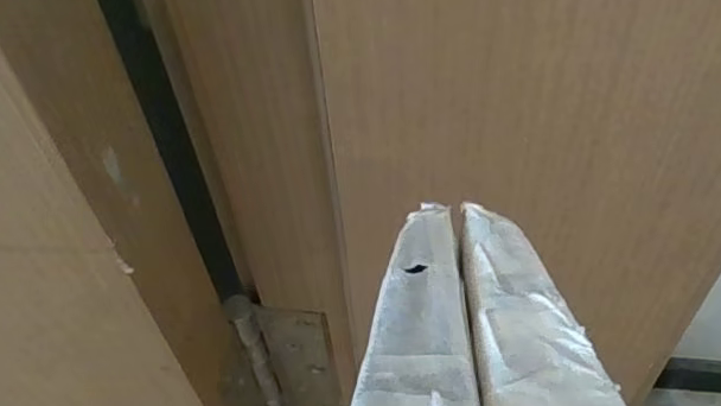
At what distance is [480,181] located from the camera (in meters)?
0.328

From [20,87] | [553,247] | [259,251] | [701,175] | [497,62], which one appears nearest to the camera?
[20,87]

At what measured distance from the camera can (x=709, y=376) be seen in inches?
30.16

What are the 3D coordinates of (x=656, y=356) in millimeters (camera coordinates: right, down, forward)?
(168, 87, 426)

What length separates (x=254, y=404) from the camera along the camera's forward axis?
52.0 centimetres

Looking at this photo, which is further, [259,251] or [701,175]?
[259,251]

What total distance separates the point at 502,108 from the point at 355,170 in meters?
0.072

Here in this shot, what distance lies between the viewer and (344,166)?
1.094ft

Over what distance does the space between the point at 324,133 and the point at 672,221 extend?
0.507ft

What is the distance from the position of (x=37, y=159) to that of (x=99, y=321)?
11.1 centimetres

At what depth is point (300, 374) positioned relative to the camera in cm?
53.7

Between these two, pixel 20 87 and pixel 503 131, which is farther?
pixel 503 131

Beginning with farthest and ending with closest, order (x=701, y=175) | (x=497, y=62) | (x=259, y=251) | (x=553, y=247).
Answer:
(x=259, y=251) > (x=553, y=247) > (x=701, y=175) > (x=497, y=62)

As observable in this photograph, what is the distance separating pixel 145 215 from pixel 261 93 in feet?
0.232

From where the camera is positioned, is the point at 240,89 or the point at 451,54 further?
the point at 240,89

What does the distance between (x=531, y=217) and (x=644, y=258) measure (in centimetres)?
6.1

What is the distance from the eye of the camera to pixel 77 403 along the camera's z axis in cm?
43.6

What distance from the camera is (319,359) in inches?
20.05

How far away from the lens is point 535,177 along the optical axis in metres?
0.321

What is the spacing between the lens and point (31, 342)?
1.231ft

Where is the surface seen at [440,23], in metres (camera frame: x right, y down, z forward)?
(0.027, -0.060, 0.266)

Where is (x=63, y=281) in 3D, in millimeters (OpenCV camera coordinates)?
(-123, 33, 323)
